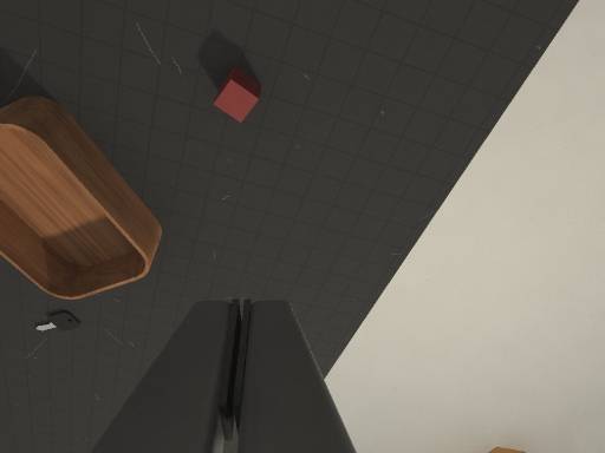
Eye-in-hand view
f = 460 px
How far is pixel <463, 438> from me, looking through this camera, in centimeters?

230.6 cm

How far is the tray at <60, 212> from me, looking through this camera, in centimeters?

36.2 cm

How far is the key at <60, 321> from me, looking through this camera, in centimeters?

44.9 cm

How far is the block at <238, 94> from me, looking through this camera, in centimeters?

28.0 cm

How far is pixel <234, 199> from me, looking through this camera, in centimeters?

35.7 cm

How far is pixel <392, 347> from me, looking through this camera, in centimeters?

181.5 cm

